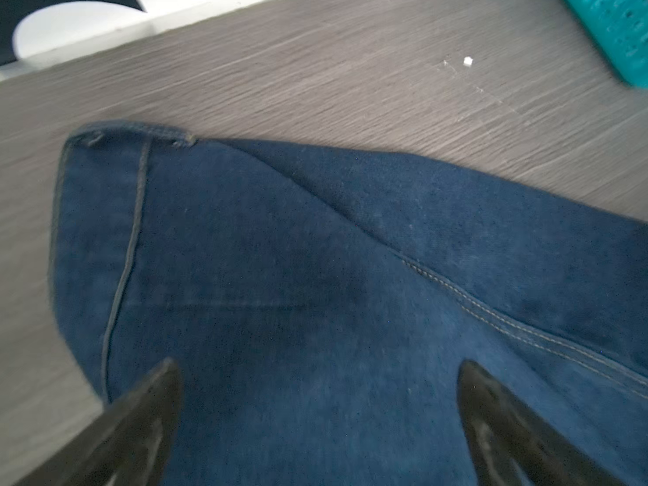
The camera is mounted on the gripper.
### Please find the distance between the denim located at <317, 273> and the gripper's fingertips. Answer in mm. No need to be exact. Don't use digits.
Eighty-three millimetres.

